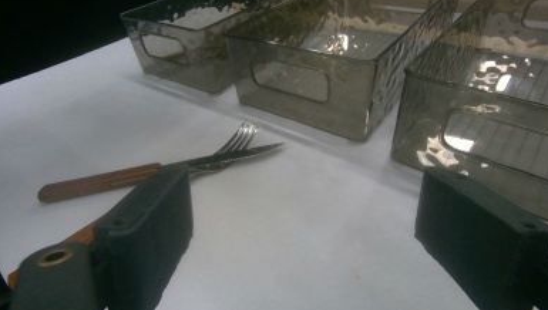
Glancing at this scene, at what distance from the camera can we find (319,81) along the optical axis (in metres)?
0.337

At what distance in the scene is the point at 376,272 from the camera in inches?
7.18

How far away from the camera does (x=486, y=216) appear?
71 mm

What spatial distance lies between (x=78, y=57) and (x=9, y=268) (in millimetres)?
383

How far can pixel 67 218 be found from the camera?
0.787 feet

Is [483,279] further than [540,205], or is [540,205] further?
[540,205]

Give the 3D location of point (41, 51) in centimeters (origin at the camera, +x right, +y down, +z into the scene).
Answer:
(-46.1, -20.5, 61.6)

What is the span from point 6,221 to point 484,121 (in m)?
0.405

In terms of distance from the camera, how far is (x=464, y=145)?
250 mm

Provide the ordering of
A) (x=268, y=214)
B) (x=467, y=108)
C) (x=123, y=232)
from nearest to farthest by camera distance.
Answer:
(x=123, y=232) → (x=467, y=108) → (x=268, y=214)

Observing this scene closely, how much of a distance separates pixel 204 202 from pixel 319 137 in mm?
119

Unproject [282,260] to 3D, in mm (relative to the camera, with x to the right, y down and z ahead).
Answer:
(5, 67, 194)

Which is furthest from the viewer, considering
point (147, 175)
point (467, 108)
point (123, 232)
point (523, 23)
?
point (523, 23)

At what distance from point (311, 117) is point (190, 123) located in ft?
0.417

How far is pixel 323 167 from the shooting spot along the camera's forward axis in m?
0.254

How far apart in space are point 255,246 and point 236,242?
1.3 centimetres

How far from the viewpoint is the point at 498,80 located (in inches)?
12.98

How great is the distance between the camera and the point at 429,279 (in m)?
0.176

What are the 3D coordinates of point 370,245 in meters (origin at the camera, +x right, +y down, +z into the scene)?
(0.062, 0.058, 0.196)

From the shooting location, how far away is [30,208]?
25.2 centimetres

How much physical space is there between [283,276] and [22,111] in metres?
0.387

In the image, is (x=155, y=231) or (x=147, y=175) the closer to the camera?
(x=155, y=231)
